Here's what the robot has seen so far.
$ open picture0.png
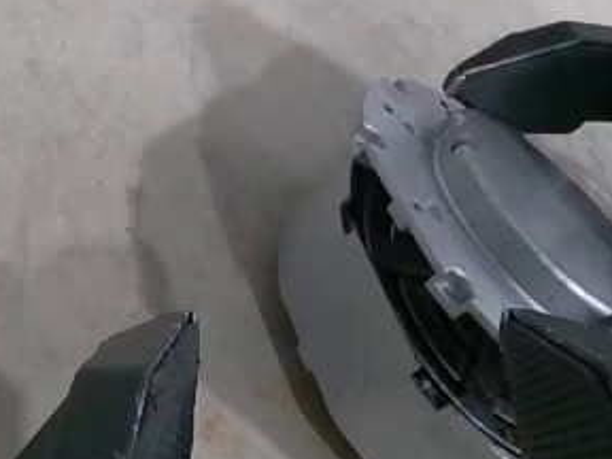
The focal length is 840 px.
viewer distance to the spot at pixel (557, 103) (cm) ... 19.6
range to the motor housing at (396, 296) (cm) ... 14.1
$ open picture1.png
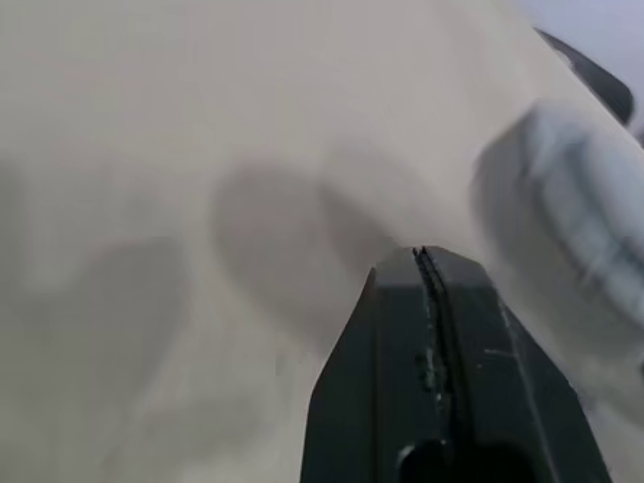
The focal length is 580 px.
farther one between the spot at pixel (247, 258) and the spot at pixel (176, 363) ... spot at pixel (247, 258)
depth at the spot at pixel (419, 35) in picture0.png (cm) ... 29.3
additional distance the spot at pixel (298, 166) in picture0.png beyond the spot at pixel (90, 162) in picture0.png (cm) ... 4.5
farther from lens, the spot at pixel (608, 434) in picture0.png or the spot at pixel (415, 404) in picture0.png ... spot at pixel (415, 404) in picture0.png
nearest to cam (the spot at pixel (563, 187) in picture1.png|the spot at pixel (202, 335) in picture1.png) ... spot at pixel (563, 187) in picture1.png
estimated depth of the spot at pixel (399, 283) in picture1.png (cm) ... 8.0
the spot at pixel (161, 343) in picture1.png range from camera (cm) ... 20.0
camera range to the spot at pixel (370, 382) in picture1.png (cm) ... 6.5
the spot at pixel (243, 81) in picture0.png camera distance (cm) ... 21.1
